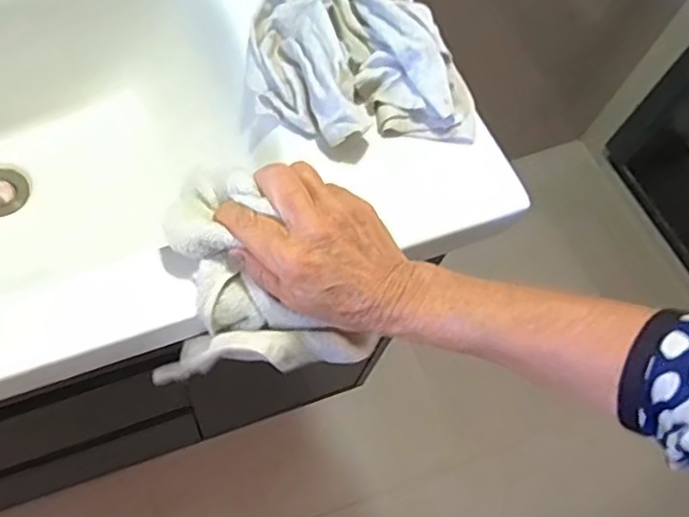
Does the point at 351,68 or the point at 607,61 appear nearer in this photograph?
the point at 351,68

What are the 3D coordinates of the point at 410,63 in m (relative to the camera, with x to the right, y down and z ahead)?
(0.044, -0.142, 0.482)

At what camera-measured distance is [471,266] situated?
5.184 feet

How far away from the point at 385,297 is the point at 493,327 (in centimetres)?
6.4

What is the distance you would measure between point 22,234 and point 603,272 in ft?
4.18

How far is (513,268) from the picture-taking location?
156.4 centimetres

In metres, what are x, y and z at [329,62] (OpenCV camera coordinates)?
(-0.015, -0.142, 0.466)

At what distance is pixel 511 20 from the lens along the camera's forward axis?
1.43 metres

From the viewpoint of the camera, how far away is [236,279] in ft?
1.30

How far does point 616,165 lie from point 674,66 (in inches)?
8.51

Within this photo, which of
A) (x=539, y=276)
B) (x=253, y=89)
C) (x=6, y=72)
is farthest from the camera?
(x=539, y=276)

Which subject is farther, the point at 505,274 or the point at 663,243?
the point at 505,274

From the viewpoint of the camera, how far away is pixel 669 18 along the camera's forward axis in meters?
1.29

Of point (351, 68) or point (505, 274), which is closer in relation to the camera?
point (351, 68)

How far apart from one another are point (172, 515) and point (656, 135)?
4.103 ft

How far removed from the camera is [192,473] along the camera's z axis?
3.447ft

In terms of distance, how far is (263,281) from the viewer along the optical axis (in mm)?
385

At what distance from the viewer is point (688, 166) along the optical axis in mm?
1449

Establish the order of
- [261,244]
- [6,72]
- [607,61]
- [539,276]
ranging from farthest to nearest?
[539,276] > [607,61] > [6,72] > [261,244]

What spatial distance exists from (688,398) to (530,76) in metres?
1.26

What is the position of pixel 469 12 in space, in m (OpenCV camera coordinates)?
(0.251, -0.520, 1.426)

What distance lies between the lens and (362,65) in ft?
1.62

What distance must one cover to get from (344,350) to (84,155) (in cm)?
38.3
